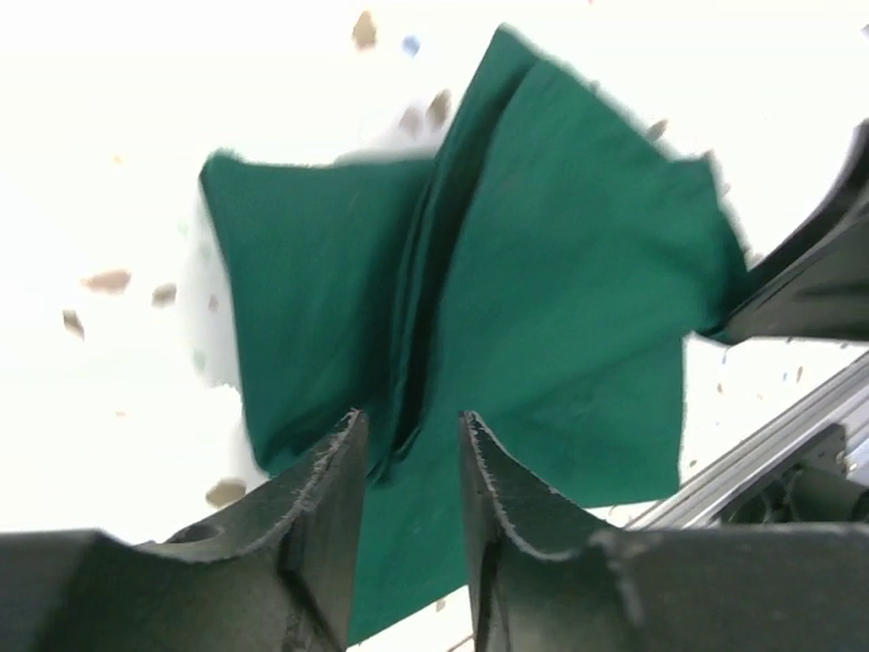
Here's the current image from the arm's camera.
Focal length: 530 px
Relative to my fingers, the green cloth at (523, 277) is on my right.
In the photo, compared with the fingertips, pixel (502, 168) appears higher.
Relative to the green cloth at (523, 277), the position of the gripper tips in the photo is lower.
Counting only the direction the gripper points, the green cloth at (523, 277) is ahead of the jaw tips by 12.3 cm.
